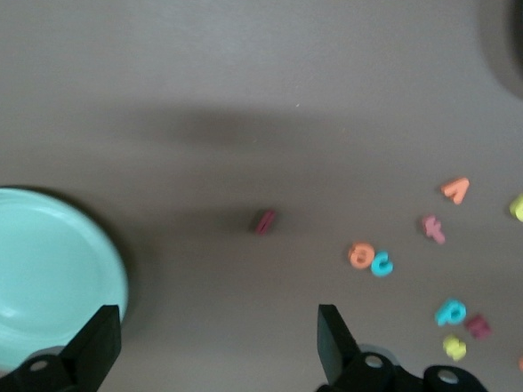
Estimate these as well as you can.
you're the gripper. is the pale mint-green plate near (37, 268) less than 0.6 meters from your fingertips? Answer: Yes.
